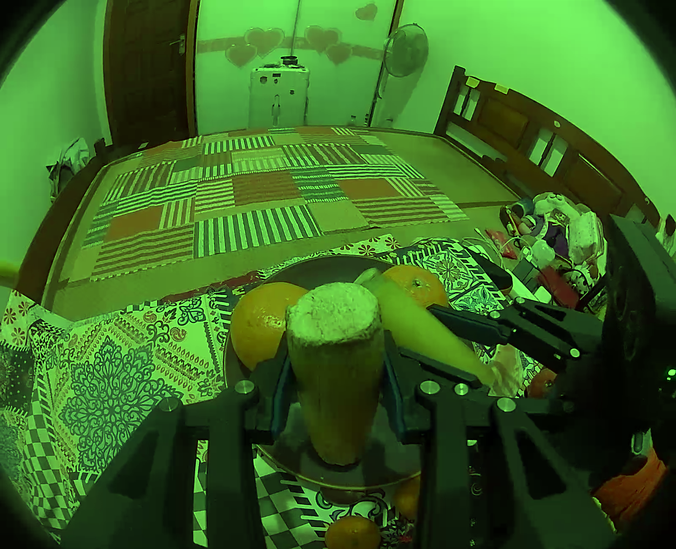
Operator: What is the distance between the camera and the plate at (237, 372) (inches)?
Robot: About 6.3 in
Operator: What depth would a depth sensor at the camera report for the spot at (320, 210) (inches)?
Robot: About 25.7 in
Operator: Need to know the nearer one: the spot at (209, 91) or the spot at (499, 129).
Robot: The spot at (499, 129)
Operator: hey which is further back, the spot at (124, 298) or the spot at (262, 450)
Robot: The spot at (124, 298)
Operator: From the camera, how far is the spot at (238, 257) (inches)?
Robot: About 20.0 in
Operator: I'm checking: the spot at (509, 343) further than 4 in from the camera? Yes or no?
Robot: Yes
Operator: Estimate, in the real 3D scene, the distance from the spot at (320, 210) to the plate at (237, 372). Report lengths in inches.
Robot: About 21.4 in
